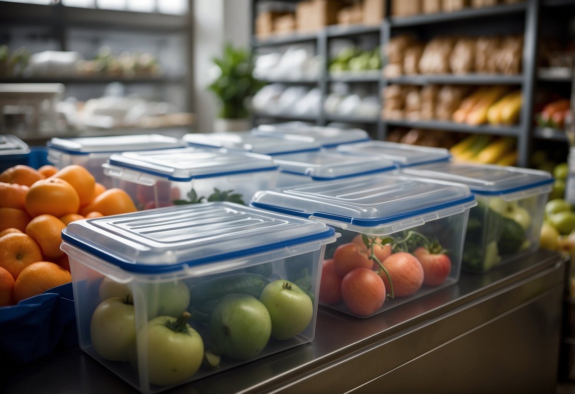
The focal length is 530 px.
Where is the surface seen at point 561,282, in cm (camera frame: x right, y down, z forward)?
(78, 25, 151)

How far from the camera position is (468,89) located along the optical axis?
12.7 ft

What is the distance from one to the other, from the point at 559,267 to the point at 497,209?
1.21ft

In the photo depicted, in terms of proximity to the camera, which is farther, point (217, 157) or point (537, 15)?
point (537, 15)

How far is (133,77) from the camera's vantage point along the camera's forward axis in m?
5.45

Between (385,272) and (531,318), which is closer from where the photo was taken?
(385,272)

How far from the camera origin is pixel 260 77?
17.3ft

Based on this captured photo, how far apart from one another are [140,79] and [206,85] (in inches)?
30.8

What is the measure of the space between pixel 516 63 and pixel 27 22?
14.1 feet

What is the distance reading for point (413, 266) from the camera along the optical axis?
1078 mm

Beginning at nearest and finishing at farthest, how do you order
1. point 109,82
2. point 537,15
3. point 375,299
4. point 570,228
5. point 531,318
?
1. point 375,299
2. point 531,318
3. point 570,228
4. point 537,15
5. point 109,82

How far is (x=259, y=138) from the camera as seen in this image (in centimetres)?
186

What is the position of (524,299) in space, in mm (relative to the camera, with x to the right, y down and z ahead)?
(603, 261, 1351)

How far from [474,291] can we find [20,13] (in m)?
5.08

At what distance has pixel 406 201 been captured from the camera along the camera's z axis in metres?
1.07

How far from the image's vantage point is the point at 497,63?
3430mm

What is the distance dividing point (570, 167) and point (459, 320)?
1.46 metres

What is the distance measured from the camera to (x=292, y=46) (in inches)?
214

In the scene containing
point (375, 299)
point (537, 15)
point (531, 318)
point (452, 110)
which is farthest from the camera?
point (452, 110)

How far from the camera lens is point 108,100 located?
5.10 metres

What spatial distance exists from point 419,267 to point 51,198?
0.78 metres

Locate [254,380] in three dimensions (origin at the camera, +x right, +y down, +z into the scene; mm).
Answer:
(-50, 281, 814)

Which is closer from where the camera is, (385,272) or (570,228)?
(385,272)
